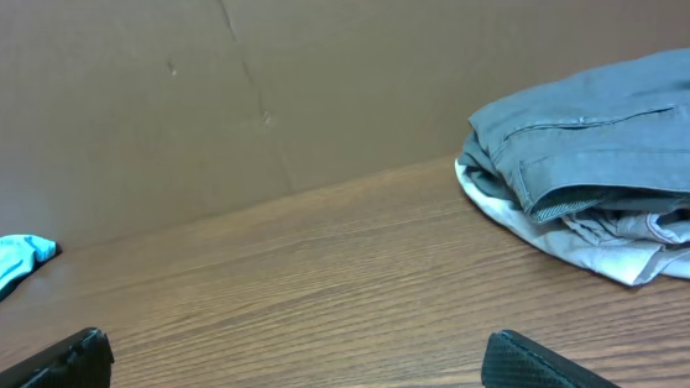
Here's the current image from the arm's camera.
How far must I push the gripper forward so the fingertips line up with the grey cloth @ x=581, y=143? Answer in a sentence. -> The fingertips would come level with the grey cloth @ x=581, y=143 after a forward move of 10in.
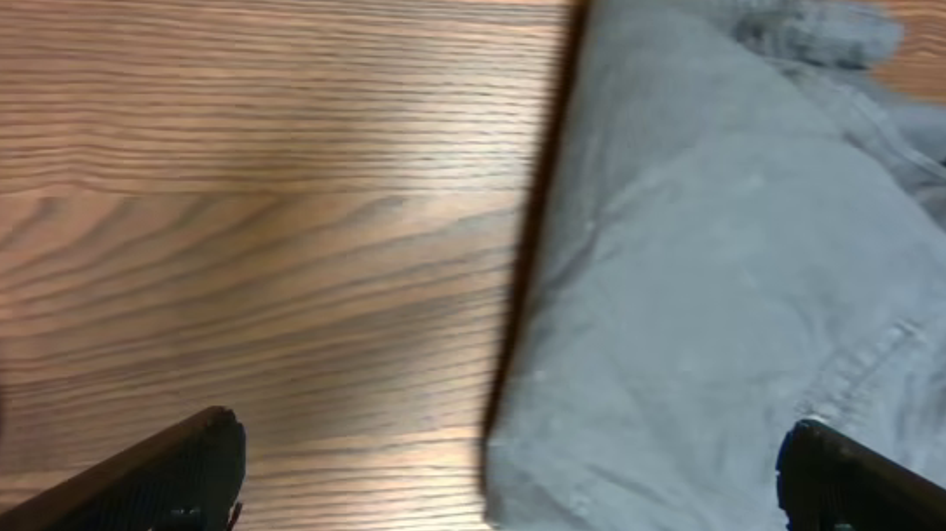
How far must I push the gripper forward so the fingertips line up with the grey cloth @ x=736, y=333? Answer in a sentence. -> The fingertips would come level with the grey cloth @ x=736, y=333 after a forward move of 6in.
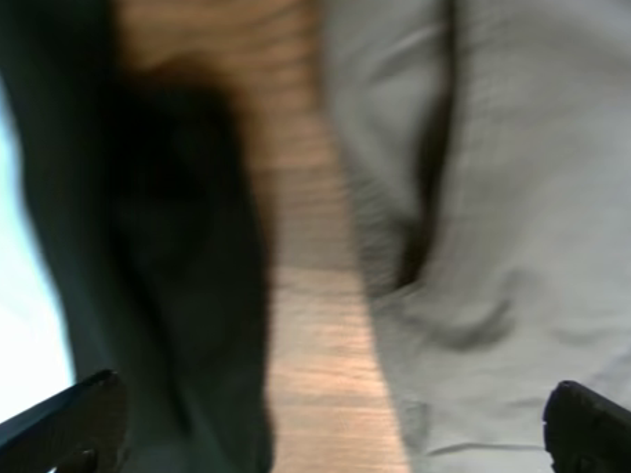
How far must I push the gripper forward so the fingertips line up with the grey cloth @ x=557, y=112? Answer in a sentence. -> The fingertips would come level with the grey cloth @ x=557, y=112 after a forward move of 3in.
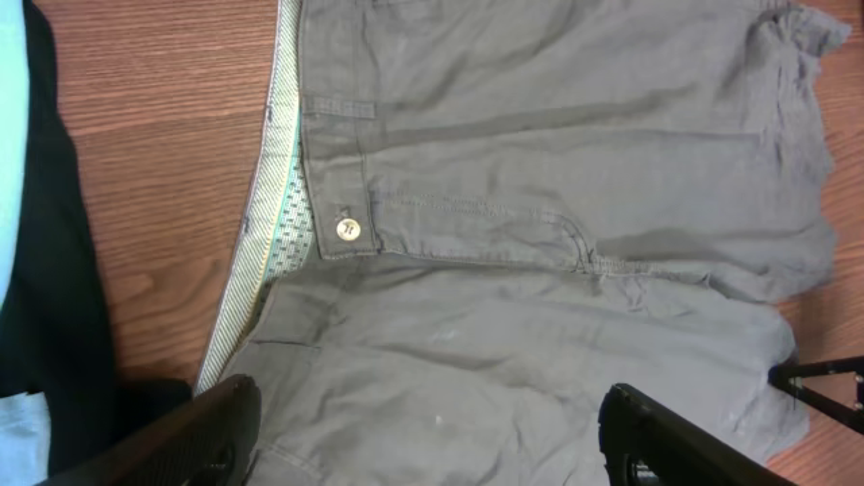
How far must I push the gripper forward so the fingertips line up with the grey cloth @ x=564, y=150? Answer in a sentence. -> The fingertips would come level with the grey cloth @ x=564, y=150 after a forward move of 11in.
